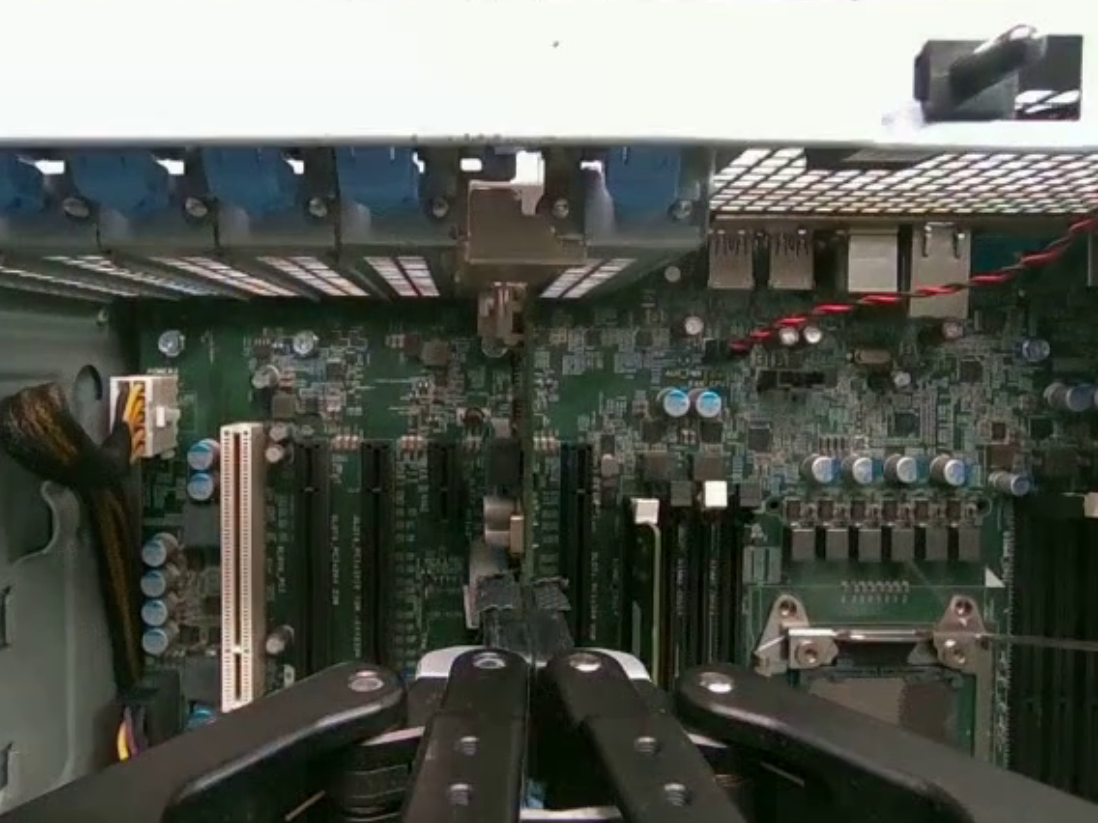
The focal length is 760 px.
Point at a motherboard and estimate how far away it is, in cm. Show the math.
Position in the image: (795, 507)
Edge pixels: (144, 509), (1025, 509)
Size in the image = 1025 - 144 = 881 px
Real size ~ 27.8 cm
Distance from the camera = focal length * real size / size in the image = 760 * 27.8 / 881 = 24.0 cm
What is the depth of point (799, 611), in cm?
23.9
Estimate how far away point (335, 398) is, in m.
0.237
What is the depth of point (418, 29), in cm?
8.5
